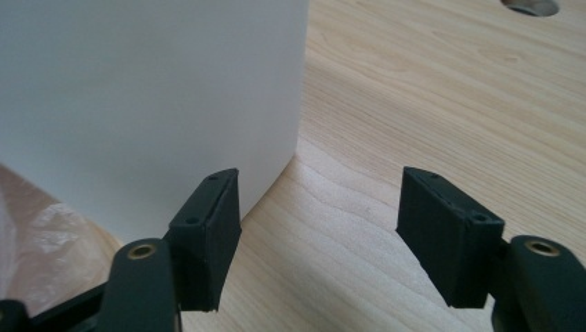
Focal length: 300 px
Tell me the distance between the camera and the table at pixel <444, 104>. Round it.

Looks like 20cm.

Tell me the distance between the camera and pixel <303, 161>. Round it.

Looks like 17cm.

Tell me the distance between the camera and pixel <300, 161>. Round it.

Looks like 17cm.

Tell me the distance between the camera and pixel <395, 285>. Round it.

Looks like 13cm.

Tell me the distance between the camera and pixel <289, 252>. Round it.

Looks like 14cm.

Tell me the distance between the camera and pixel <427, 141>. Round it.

Looks like 18cm.

